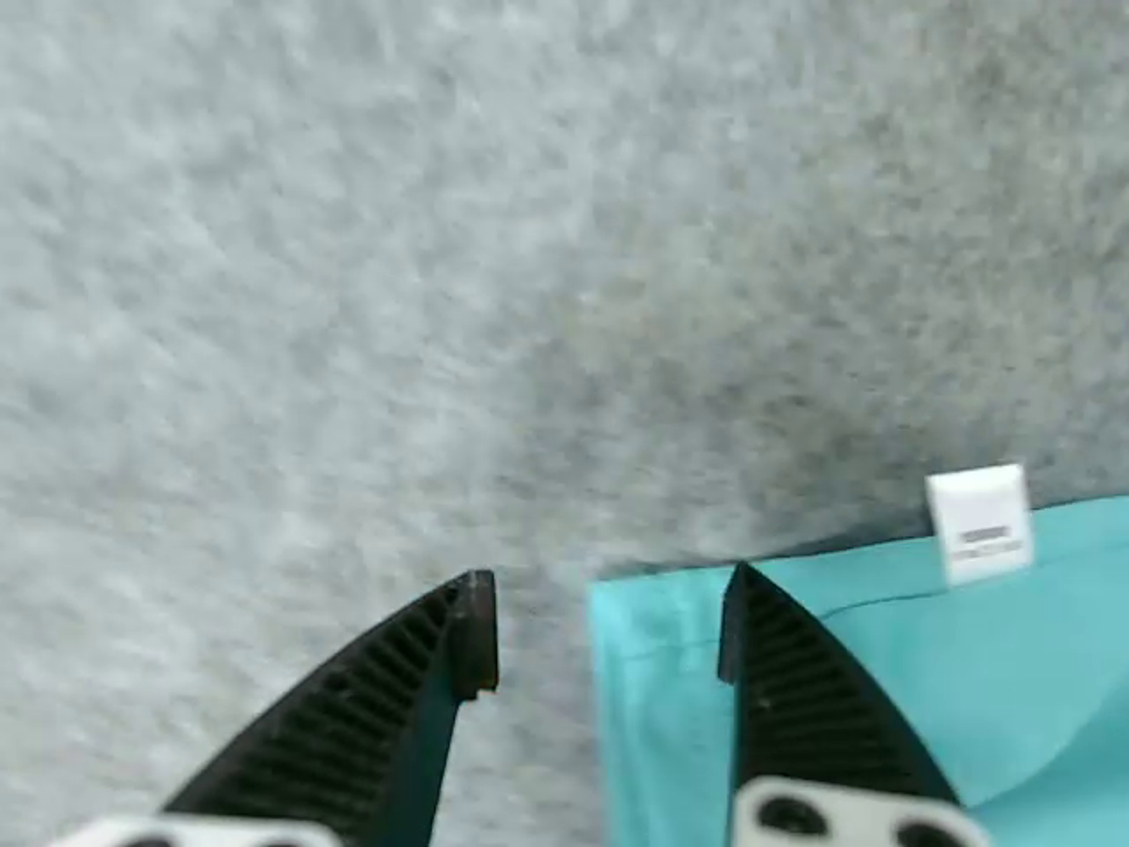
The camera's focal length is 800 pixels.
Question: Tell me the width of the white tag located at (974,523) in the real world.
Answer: 16 millimetres.

